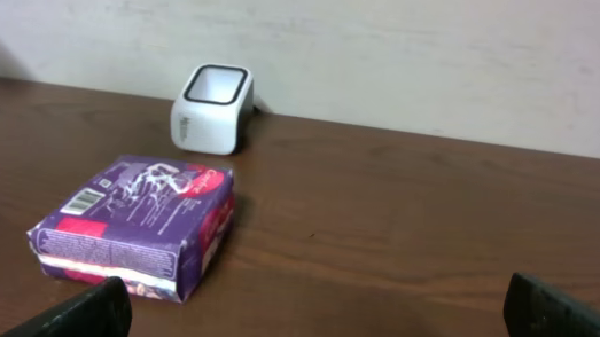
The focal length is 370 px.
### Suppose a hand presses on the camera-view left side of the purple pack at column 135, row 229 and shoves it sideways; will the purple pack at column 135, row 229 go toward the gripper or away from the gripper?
toward the gripper

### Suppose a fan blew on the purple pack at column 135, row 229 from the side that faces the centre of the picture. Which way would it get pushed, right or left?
left

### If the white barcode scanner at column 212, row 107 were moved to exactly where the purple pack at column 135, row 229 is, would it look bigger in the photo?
yes

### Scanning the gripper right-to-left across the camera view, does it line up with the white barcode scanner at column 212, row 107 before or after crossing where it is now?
after

